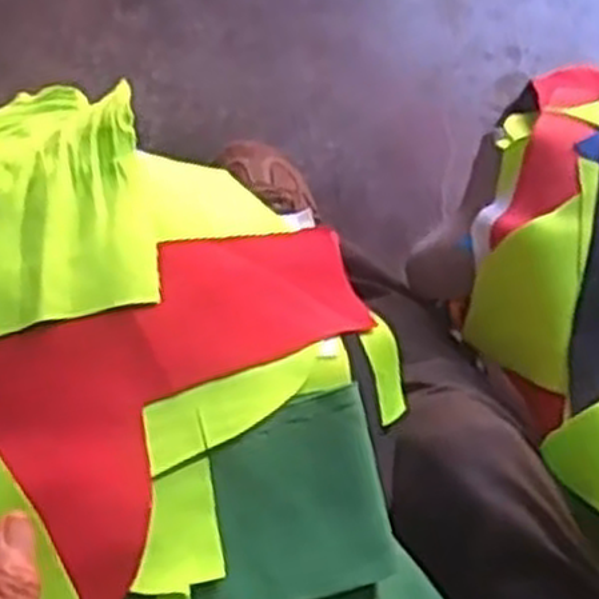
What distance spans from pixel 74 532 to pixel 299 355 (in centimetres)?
12.1

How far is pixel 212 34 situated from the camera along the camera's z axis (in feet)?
3.361

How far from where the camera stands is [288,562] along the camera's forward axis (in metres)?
0.382

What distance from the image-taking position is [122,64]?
3.274 feet

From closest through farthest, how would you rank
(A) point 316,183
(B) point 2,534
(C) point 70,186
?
(B) point 2,534 < (C) point 70,186 < (A) point 316,183

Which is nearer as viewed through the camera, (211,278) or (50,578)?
(50,578)

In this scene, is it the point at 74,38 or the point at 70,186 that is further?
the point at 74,38

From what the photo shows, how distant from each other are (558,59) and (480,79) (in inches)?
3.03

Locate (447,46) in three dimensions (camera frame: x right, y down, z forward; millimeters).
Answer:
(142, -247, 1065)

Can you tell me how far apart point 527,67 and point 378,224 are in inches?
9.01

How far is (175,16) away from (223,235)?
0.639 meters

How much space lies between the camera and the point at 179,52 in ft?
3.315

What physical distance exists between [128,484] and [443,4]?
814 millimetres

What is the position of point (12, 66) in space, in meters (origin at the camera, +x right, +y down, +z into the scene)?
(-0.279, -0.225, 0.985)

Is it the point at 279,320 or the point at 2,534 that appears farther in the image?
the point at 279,320

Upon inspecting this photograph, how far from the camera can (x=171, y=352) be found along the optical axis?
40.6 cm

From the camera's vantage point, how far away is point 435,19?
1071 mm

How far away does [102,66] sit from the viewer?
998 mm

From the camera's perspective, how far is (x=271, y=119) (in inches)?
39.25

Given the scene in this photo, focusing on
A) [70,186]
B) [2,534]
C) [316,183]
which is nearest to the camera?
[2,534]

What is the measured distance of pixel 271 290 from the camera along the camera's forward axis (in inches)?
17.20

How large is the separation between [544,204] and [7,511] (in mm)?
379

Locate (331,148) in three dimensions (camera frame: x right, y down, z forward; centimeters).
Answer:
(2.8, -14.1, 100.0)
